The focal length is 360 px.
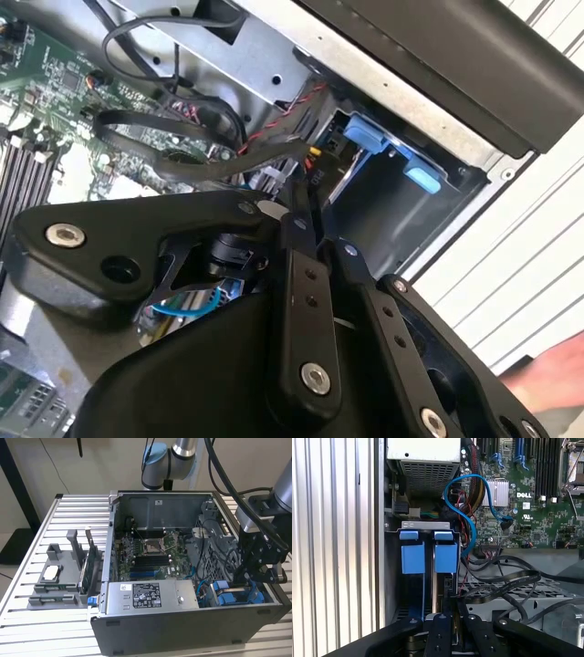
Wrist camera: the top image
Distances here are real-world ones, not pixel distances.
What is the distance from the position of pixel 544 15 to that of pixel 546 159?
10.9cm

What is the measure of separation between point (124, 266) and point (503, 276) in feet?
1.199

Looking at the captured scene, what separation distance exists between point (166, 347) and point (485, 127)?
13.2 centimetres

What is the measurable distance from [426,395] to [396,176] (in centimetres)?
17.9

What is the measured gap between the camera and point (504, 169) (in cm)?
14.3

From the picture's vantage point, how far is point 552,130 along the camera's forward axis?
0.439 ft

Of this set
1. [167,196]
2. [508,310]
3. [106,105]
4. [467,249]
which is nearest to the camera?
[167,196]

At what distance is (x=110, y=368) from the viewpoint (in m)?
0.060

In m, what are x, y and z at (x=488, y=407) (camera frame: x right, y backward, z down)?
(0.045, -0.081, 0.043)

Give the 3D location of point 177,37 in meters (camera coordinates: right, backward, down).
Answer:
(-0.060, -0.191, -0.096)

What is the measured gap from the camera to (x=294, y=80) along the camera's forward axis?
0.200 m

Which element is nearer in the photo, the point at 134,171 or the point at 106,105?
the point at 106,105

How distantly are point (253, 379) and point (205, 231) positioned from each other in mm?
43

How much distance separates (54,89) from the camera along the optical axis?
28.4 cm

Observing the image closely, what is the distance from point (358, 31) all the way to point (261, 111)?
176mm

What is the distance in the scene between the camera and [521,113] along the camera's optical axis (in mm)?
132

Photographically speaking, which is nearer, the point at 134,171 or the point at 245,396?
the point at 245,396

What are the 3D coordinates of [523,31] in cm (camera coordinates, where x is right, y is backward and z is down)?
(8.3, -12.7, -6.6)

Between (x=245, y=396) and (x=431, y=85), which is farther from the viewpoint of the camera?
(x=431, y=85)

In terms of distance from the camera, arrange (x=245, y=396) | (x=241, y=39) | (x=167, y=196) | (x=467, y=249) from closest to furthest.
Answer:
1. (x=245, y=396)
2. (x=167, y=196)
3. (x=241, y=39)
4. (x=467, y=249)

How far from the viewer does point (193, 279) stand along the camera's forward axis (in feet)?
0.340

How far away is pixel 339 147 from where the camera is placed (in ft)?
0.533

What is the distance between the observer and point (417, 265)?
0.166 m
